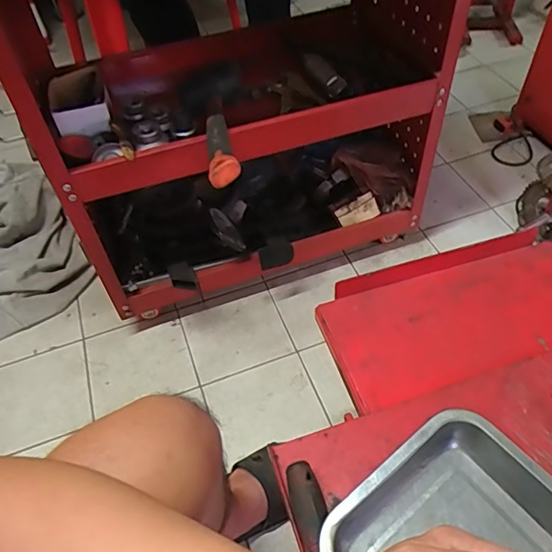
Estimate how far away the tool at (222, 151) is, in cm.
70.8
